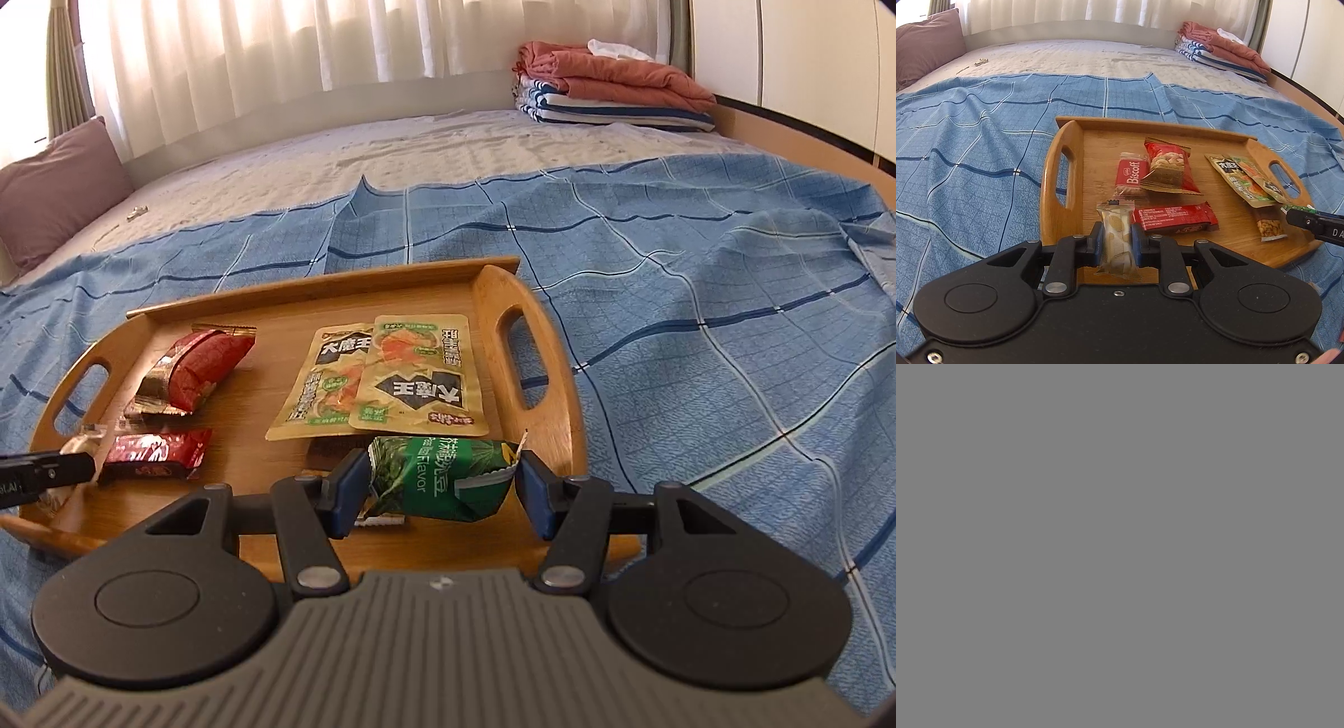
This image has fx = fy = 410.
* **3D distance between the red bar near (157,454) and the wooden tray near (555,387) (centimeters):** 21.8
* **the green snack packet near (442,479)–the red nut bag near (202,365) distance (centimeters):** 18.8
* **less depth (the red nut bag near (202,365) vs the green snack packet near (442,479)):** green snack packet
* **point (569,116) camera range (centimeters):** 93.1
* **depth reading for the wooden tray near (555,387) (centimeters):** 19.6
* **point (221,406) depth value (centimeters):** 24.2
* **camera-to-red bar near (157,454) distance (centimeters):** 19.1
